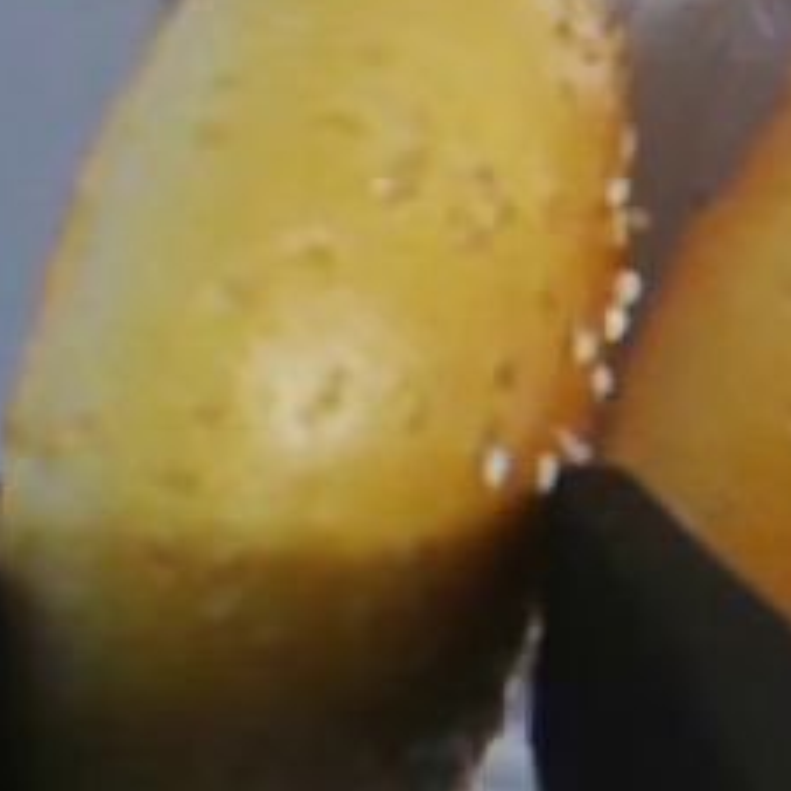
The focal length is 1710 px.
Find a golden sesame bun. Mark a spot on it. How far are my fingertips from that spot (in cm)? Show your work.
Where the fingertips would meet: at (288, 662), depth ≈ 12.1 cm
Golden sesame bun: at (323, 243), depth ≈ 9.7 cm
Ahead = object depth − fingertip depth = 9.7 − 12.1 = -2.4 cm
Right of the fingertips ≈ 0.2 cm
Down from the fingertips ≈ -2.9 cm
Total distance = √(ahead² + right² + down²) = √((-2.4)² + 0.2² + (-2.9)²) = 3.8 cm
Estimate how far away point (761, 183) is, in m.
0.13
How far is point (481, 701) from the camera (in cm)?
11.3
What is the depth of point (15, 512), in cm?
10.2
